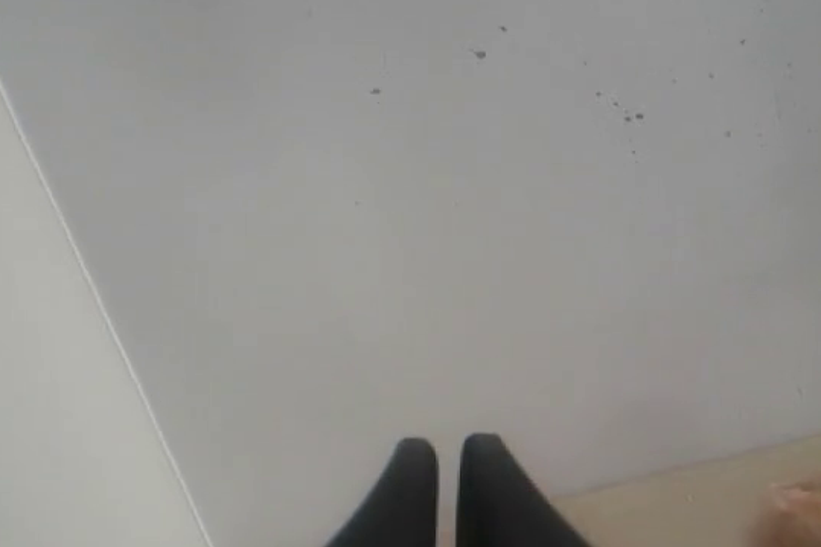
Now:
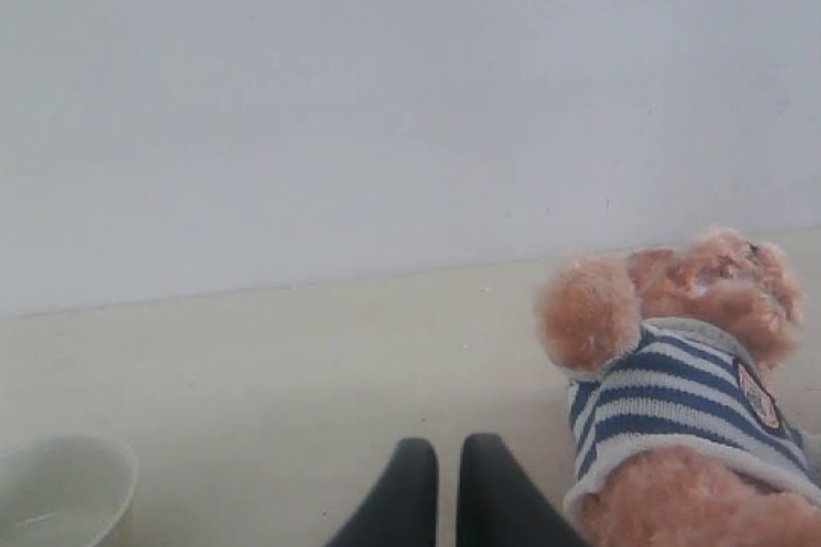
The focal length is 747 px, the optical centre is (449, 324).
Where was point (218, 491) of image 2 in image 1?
out of view
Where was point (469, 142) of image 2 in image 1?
[643, 355]
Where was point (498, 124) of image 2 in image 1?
[668, 334]
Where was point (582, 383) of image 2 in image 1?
out of view
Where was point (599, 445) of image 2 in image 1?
out of view
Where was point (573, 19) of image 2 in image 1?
[721, 231]
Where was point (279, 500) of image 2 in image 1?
out of view
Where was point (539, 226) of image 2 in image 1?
[730, 422]
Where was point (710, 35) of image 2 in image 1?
out of view
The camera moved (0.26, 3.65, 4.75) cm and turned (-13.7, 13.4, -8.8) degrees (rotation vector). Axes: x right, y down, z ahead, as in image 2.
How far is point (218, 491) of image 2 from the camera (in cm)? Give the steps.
Match in image 1: out of view, so can't triangulate
Estimated depth ≈ 46.6 cm
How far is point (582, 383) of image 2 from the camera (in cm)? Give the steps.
Match in image 1: out of view, so can't triangulate
Estimated depth ≈ 36.0 cm
